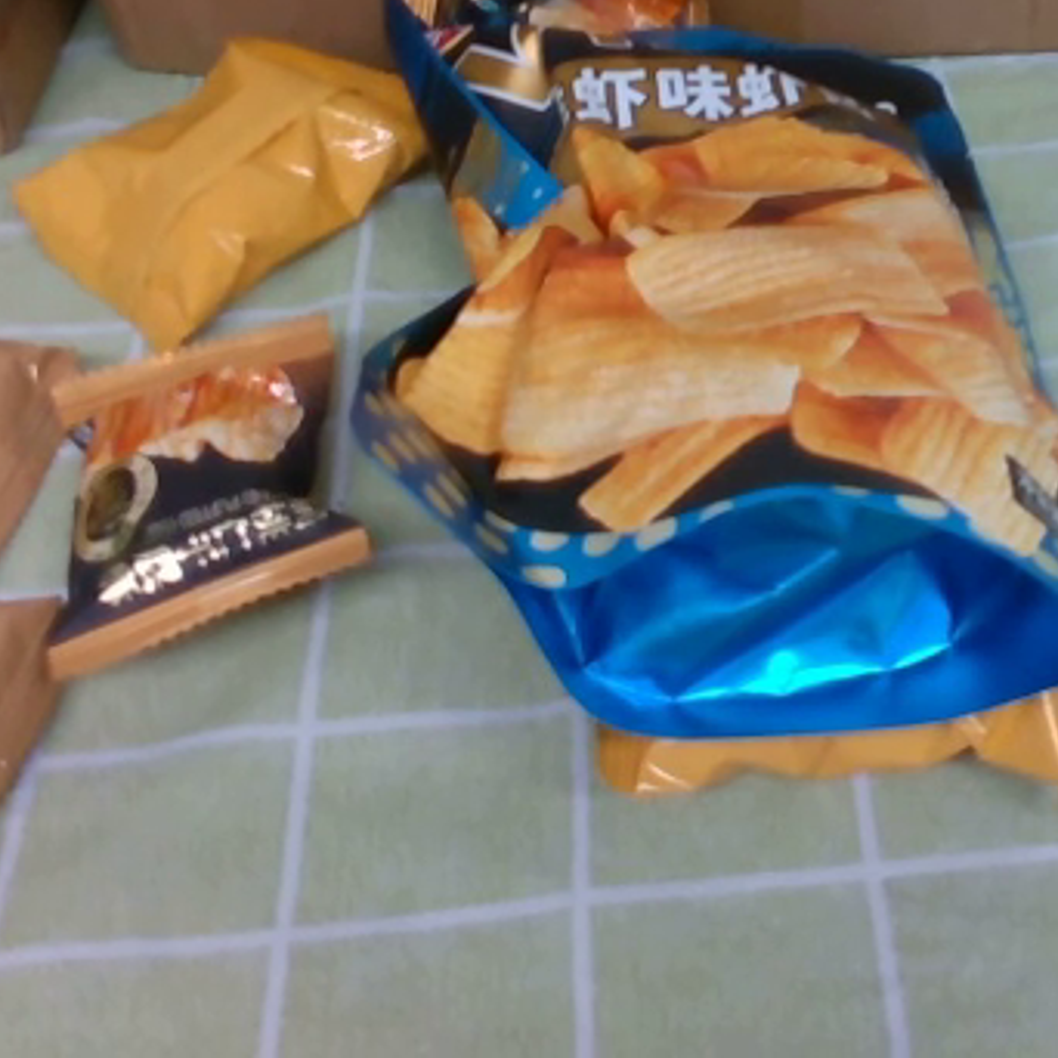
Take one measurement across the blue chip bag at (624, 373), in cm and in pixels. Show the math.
Actual size ≈ 12.1 cm
Opposite edges: (371, 351), (1055, 413)
Apparent size = √((1055 - 371)² + (413 - 351)²) = 687 px
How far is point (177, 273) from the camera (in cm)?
41.5
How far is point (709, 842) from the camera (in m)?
0.320
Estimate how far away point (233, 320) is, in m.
0.421
